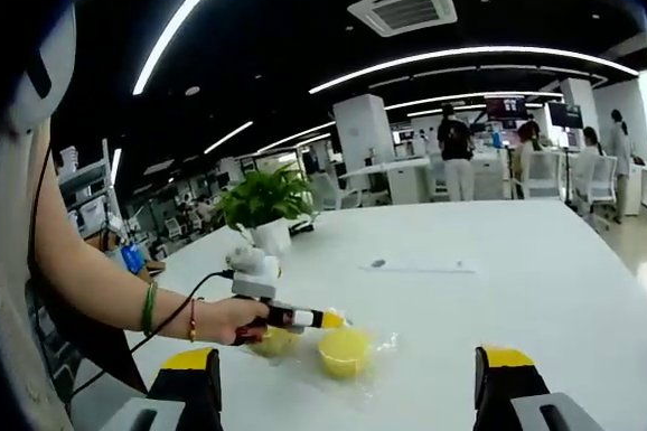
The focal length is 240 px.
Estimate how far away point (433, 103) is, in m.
5.14
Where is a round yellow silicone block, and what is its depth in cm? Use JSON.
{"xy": [344, 346], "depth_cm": 32.5}
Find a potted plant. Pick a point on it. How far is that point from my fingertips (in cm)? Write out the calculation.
Where the fingertips would meet: pixel (367, 343), depth ≈ 12.8 cm
Potted plant: pixel (268, 200), depth ≈ 78.0 cm
Forward = object depth - fingertip depth = 78.0 - 12.8 = 65.2 cm
Right of the fingertips ≈ -28.7 cm
Down from the fingertips ≈ -21.8 cm
Distance = √(forward² + right² + down²) = √(65.2² + (-28.7)² + (-21.8)²) = 74.5 cm
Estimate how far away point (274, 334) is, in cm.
38.3
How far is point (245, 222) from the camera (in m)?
0.80
